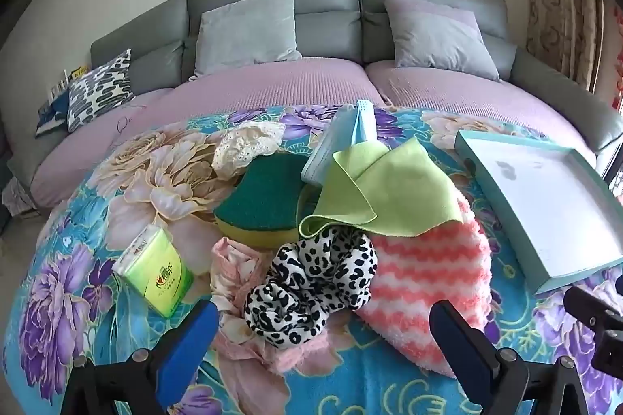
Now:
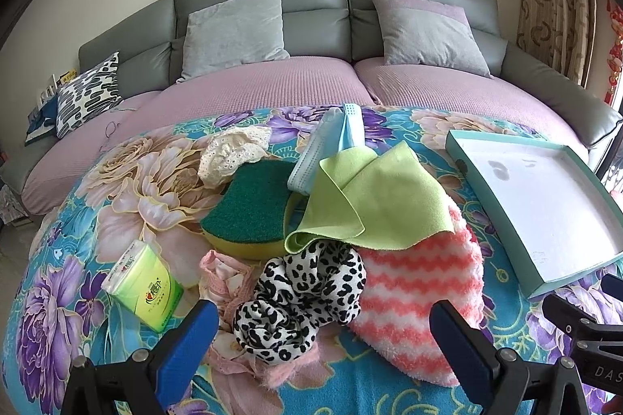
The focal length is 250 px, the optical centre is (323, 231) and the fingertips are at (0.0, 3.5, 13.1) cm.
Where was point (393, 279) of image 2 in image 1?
[402, 269]
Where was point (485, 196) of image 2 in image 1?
[492, 195]
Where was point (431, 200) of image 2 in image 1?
[440, 191]
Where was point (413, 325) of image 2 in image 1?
[421, 313]
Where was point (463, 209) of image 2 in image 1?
[471, 205]
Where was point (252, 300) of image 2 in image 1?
[264, 284]
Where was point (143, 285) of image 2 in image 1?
[154, 268]
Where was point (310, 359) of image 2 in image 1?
[318, 345]
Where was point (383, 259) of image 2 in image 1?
[393, 249]
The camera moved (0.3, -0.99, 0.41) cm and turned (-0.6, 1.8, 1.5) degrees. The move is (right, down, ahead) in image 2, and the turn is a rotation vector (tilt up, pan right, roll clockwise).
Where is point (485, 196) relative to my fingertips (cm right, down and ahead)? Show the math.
Match in image 1: (492, 195)
Lens distortion: too large to triangulate
Depth: about 22.0 cm
Right of the camera: about 17.0 cm
Down from the camera: about -3.6 cm
Offset = (right, down, depth) - fingertips = (17.0, -3.6, 22.0) - (0.0, 3.5, 13.1) = (17.0, -7.1, 8.9) cm
Is that point where the fingertips would close? no
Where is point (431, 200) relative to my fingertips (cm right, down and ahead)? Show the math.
Match in image 1: (440, 191)
Lens distortion: too large to triangulate
Depth: about 15.0 cm
Right of the camera: about 7.0 cm
Down from the camera: about -2.0 cm
Offset = (right, down, depth) - fingertips = (7.0, -2.0, 15.0) - (0.0, 3.5, 13.1) = (7.0, -5.5, 1.9) cm
Is that point where the fingertips would close? no
